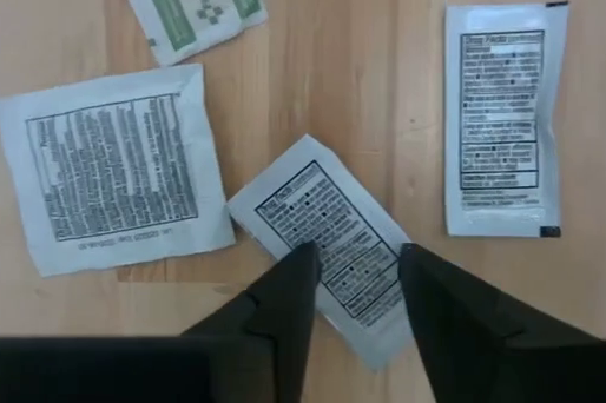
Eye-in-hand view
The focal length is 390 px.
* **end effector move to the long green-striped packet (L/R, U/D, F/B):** Left: 4.2 cm, then up: 6.4 cm, then forward: 0.9 cm.
